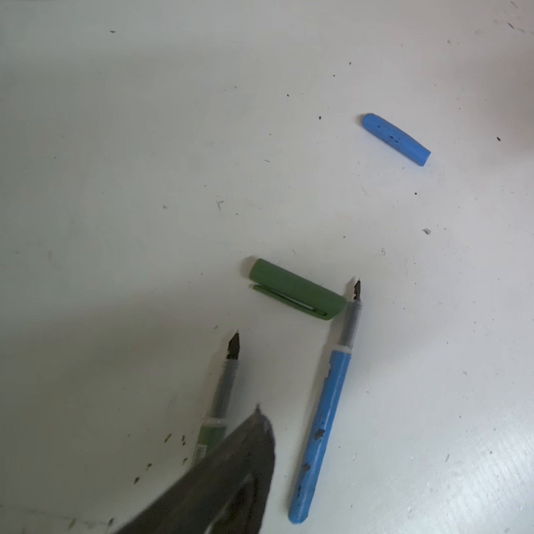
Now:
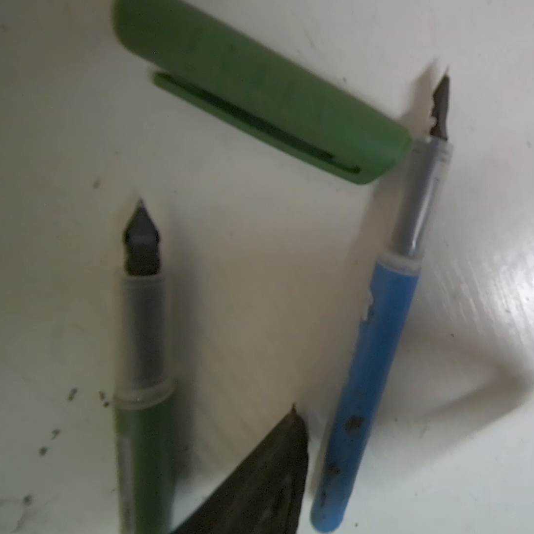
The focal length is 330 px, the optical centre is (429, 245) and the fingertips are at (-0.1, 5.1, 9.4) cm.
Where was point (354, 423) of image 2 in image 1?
[319, 434]
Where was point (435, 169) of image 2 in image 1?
[356, 311]
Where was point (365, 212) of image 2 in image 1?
[327, 333]
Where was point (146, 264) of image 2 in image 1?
[234, 354]
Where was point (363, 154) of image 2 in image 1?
[329, 307]
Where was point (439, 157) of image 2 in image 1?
[358, 307]
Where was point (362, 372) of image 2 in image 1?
[325, 402]
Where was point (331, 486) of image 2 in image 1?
[305, 479]
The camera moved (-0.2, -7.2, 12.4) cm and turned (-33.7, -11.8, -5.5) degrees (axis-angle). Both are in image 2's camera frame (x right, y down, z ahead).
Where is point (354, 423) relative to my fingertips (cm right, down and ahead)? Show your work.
In image 1: (319, 434)
Lens distortion: small
Without the rotation = (319, 434) rotated by (33.7, 11.8, 5.5) degrees = (395, 213)
Parallax in y = 213 - 423 = -210 px
Pixels from centre = 213 - 245 = -32 px
Depth = (focal length * move down - pixels from centre * move ahead) / parallax = (330 * (-7.2) - (-32) * 12.4) / (-210) = (-2376 - (-396.8)) / (-210) = -1979.2 / (-210) = 9.4 cm
Right of the camera ≈ -2.1 cm
Down from the camera ≈ 4.8 cm
From the fingertips = (right, down, depth) - fingertips = (-2.1, 4.8, 9.4) - (-0.1, 5.1, 9.4) = (-2.0, -0.3, 0.0) cm
Is that point where the fingertips would close? maybe
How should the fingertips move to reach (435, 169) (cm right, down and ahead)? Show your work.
In image 1: (356, 311)
Lens distortion: small, but non-square pixels can throw off triangulation
Depth ≈ 7.8 cm
Right of the camera = (x - centre x) * depth / focal length = (435 - 429) * 7.8 / 330 = 0.1 cm
Down from the camera = (y - centre y) * depth / focal length = (169 - 245) * 7.8 / 330 = -1.8 cm
From the fingertips = (right, down, depth) - fingertips = (0.1, -1.8, 7.8) - (-0.1, 5.1, 9.4) = (0.2, -6.9, -1.6) cm
Is that point where the fingertips would close? no
